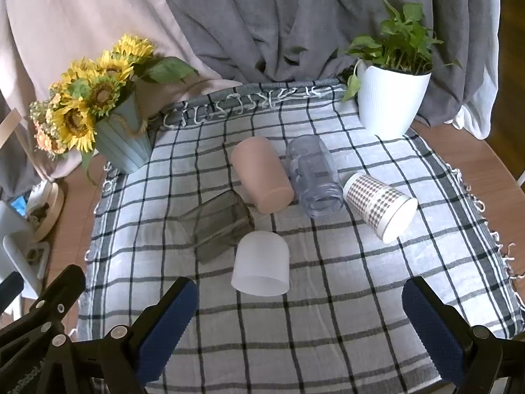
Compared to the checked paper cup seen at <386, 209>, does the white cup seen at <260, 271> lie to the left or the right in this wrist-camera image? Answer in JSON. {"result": "left"}
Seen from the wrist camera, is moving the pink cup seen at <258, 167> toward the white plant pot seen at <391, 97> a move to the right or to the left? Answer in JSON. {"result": "right"}
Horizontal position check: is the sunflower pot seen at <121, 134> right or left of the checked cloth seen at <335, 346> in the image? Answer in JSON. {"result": "left"}
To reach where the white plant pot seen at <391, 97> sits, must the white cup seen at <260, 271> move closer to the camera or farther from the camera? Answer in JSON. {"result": "farther"}
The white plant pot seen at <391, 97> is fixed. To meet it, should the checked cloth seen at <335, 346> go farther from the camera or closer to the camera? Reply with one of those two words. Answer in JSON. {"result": "farther"}
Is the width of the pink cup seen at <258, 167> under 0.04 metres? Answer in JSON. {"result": false}
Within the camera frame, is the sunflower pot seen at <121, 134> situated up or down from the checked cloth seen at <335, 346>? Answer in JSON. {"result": "up"}
